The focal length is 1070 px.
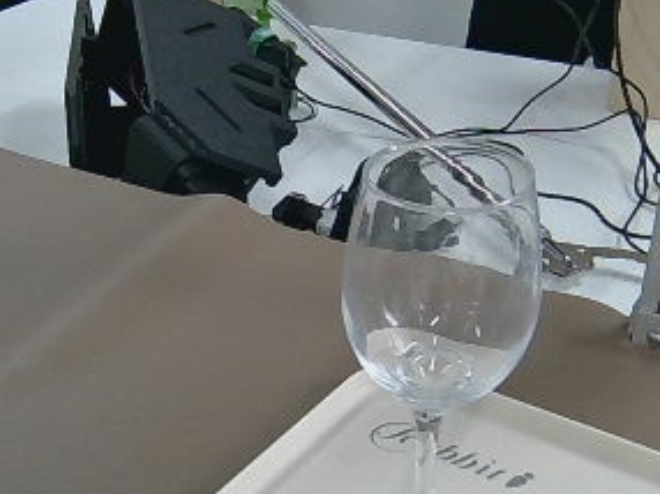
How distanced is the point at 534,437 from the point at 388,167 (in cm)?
22.4

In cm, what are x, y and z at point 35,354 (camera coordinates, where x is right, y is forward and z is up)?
(-18.2, 64.7, -6.6)

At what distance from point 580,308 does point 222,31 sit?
1.667 feet

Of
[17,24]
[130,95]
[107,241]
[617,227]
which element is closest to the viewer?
[107,241]

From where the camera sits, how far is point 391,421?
586mm

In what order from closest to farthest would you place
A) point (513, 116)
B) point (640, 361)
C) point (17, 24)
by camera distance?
1. point (640, 361)
2. point (513, 116)
3. point (17, 24)

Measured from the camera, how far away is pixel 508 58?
1.41 metres

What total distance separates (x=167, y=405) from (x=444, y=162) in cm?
25.4

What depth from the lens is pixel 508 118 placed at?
4.054 feet

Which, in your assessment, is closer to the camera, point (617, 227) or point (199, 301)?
point (199, 301)

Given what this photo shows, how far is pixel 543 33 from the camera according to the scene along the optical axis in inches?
65.19

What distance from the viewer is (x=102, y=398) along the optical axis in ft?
1.99

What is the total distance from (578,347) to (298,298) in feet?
0.58

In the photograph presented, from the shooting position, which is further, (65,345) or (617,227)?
(617,227)

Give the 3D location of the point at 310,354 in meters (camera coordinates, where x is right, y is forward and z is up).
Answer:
(-0.012, 0.647, -0.065)

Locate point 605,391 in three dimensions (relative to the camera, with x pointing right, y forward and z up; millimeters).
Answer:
(153, 608, -81)

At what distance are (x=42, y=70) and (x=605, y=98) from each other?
704 millimetres

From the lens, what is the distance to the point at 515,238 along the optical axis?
1.298ft

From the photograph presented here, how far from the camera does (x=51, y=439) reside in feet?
1.88

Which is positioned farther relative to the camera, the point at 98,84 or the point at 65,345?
the point at 98,84

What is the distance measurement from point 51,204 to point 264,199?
10.99 inches

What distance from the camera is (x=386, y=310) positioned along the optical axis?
0.40m

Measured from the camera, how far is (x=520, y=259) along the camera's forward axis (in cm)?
40.3
